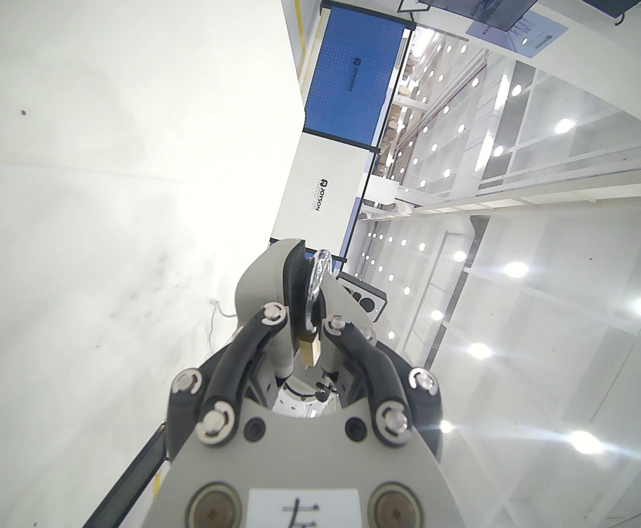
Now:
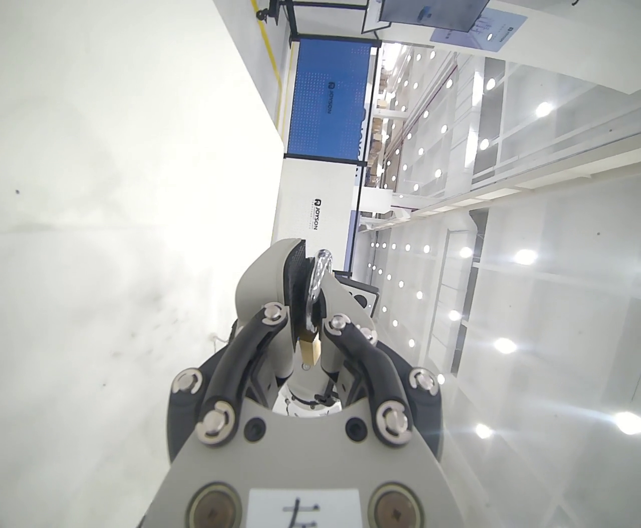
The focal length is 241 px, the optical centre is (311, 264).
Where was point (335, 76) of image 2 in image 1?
[362, 53]
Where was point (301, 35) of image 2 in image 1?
[333, 2]
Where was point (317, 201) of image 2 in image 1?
[324, 181]
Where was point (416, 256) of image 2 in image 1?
[411, 253]
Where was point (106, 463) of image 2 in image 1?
[91, 425]
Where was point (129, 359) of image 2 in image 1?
[126, 321]
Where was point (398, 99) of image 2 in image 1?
[421, 88]
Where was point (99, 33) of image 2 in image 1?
out of view
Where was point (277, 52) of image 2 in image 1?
[306, 17]
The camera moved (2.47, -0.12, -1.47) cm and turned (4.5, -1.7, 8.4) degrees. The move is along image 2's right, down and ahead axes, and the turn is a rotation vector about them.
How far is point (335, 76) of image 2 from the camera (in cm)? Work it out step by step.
Same point in image 1: (362, 53)
Lens distortion: too large to triangulate
Depth ~ 291.4 cm
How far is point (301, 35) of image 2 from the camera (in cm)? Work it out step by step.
Same point in image 1: (333, 2)
Lens distortion: too large to triangulate
Depth ~ 285.5 cm
